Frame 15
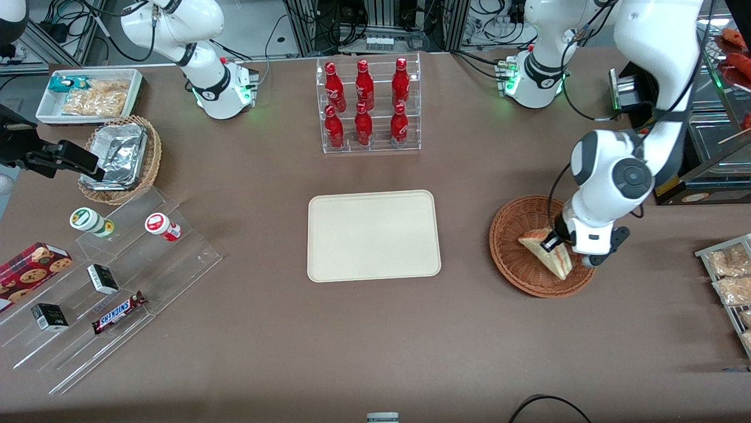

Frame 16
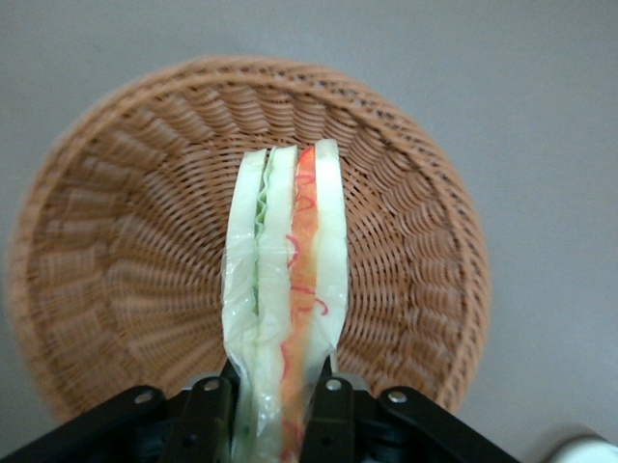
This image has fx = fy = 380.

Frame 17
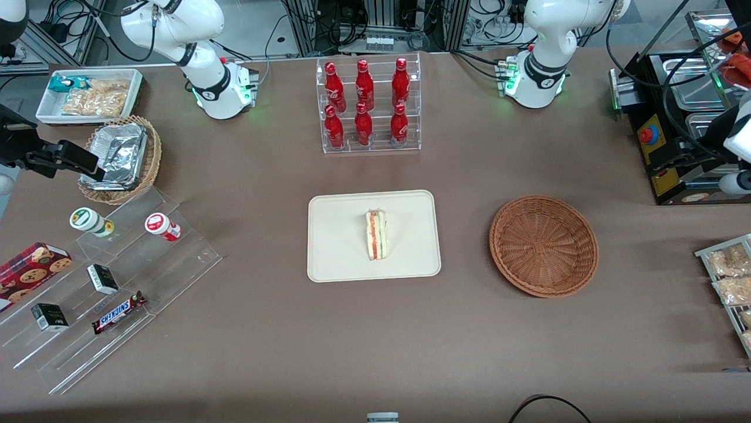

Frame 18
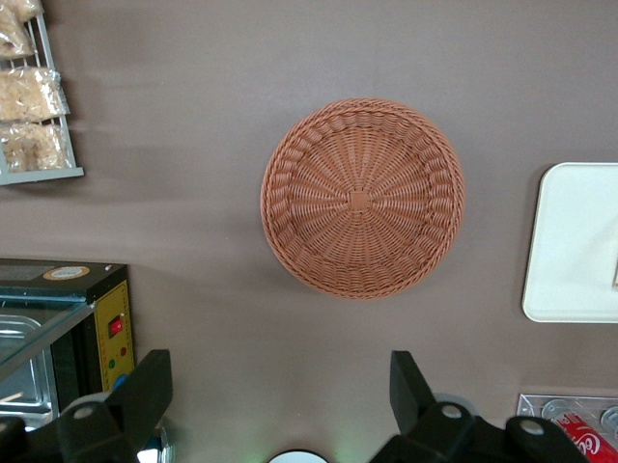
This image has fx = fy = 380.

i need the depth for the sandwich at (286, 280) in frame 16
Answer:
It's about 139 millimetres away.
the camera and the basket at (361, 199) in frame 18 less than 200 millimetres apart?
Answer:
No.
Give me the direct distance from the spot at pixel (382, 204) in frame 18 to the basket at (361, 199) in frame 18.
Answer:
Around 34 millimetres, point to point.
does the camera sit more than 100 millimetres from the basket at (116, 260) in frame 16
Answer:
Yes.
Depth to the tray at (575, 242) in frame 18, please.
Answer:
Approximately 601 millimetres.
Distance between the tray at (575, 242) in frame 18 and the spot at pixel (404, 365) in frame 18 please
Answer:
Roughly 614 millimetres.
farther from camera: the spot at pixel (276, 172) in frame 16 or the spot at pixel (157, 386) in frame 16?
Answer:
It would be the spot at pixel (157, 386) in frame 16.
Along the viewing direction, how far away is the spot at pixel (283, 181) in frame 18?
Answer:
I'd say 558 millimetres.
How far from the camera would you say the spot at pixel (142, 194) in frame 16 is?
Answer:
Approximately 257 millimetres.
